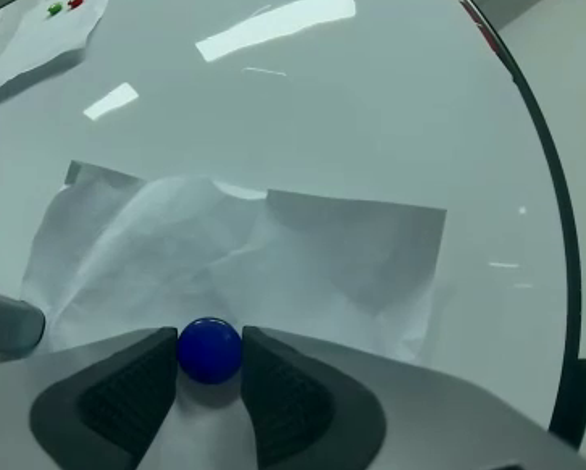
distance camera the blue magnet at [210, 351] Approximately 10.9 cm.
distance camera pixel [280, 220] Approximately 12.3 cm.
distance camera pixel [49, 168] Approximately 11.0 cm.
